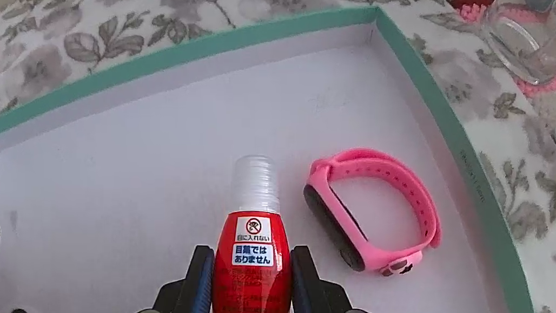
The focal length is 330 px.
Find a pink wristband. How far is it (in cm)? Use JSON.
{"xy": [357, 161], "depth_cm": 14.7}
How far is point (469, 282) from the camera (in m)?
0.13
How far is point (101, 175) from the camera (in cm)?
18.1
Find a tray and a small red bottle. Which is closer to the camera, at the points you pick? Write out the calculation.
Tray: at (101, 180), depth ≈ 17.9 cm
Small red bottle: at (252, 286), depth ≈ 10.2 cm
Depths: 10.2 < 17.9
Answer: small red bottle
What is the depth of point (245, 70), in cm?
19.9
